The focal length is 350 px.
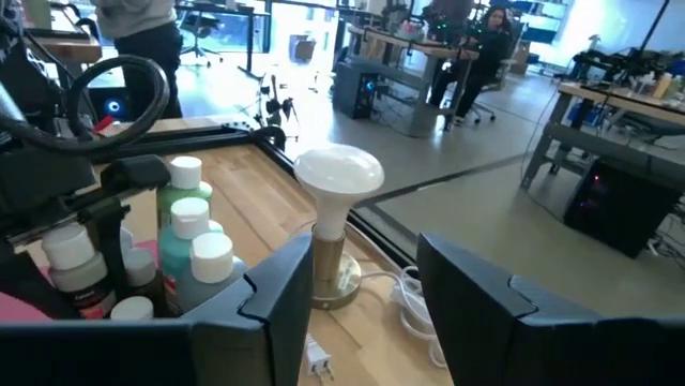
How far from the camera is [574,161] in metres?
2.76

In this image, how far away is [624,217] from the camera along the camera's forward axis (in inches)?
84.02

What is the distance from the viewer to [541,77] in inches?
194.75

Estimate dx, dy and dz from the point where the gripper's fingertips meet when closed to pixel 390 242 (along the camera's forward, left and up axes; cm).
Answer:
(39.7, -6.1, -5.7)

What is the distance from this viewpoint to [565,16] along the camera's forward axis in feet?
14.53

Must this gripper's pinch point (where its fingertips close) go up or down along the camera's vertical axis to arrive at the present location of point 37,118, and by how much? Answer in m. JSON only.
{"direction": "up", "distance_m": 0.130}

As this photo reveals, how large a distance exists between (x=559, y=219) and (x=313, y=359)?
2678 millimetres

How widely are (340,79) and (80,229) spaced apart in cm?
369.2

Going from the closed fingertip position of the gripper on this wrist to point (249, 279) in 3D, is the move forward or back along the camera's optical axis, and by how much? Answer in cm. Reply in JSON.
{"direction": "back", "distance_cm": 3.6}

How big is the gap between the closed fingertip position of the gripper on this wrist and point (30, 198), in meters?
0.23

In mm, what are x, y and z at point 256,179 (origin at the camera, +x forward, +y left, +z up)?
(640, 154, 20)

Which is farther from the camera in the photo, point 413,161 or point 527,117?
point 527,117

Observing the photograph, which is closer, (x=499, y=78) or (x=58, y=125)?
(x=58, y=125)

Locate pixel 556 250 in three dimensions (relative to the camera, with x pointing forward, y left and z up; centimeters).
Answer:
(214.1, -133.5, -37.1)

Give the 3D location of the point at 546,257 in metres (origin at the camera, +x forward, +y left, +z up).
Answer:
(2.061, -1.226, -0.401)

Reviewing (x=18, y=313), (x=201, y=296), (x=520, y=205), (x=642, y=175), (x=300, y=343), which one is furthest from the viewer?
(x=520, y=205)

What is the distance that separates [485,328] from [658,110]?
2.77 m

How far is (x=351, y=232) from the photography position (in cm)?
54.0

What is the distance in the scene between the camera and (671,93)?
93.26 inches

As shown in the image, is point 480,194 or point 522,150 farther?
point 522,150

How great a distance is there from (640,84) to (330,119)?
254.9 centimetres

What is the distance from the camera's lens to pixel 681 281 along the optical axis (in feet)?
6.66

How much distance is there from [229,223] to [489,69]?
3.70m

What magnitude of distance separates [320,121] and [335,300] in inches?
128.13

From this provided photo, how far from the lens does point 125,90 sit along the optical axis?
2105mm

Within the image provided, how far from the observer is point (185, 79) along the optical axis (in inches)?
155.03

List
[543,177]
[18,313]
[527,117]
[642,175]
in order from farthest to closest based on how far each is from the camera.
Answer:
1. [527,117]
2. [543,177]
3. [642,175]
4. [18,313]
